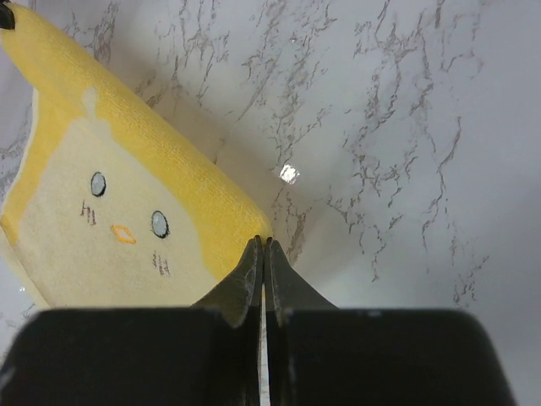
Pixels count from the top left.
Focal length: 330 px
1. Say which is nearer to the lens: pixel 357,65 or the towel at 110,194. Tell me briefly.
The closer one is pixel 357,65.
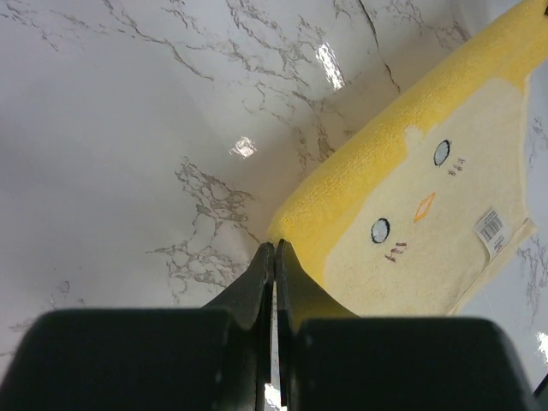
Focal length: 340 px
2. Say which is nearer to the lens: the towel at 411,197 or pixel 280,267. Tell me briefly.
The closer one is pixel 280,267.
